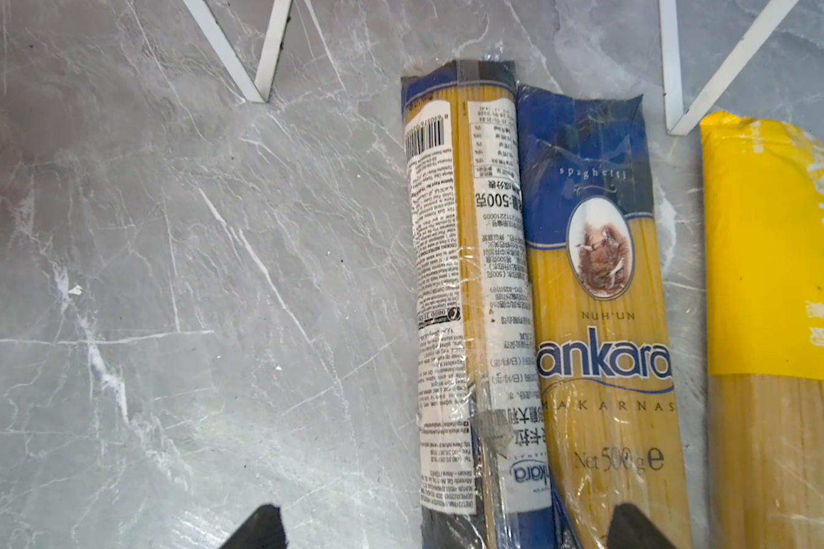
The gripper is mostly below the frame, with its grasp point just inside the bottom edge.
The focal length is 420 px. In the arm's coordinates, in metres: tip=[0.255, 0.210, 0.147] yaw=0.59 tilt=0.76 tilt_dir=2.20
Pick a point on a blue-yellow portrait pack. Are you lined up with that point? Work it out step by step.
Blue-yellow portrait pack: at (598, 327)
Spot straight below the gripper: (456, 473)
Offset right in the image ≈ 0.074 m
Offset up in the image ≈ 0.064 m
Image right, in the arm's axes = (cos(yaw), sin(yaw)) = (cos(0.59), sin(0.59)) = (0.831, 0.556)
Image up, in the arm's axes = (-sin(yaw), cos(yaw)) = (-0.556, 0.831)
Move = offset right × image right + offset up × image up = 0.074 × (0.831, 0.556) + 0.064 × (-0.556, 0.831) = (0.026, 0.094) m
New position = tip + move = (0.255, 0.210) + (0.026, 0.094) = (0.281, 0.304) m
Distance to move = √(0.026² + 0.094²) = 0.098 m
Lined up (within 0.02 m)? 0.098 ≥ 0.02, so no
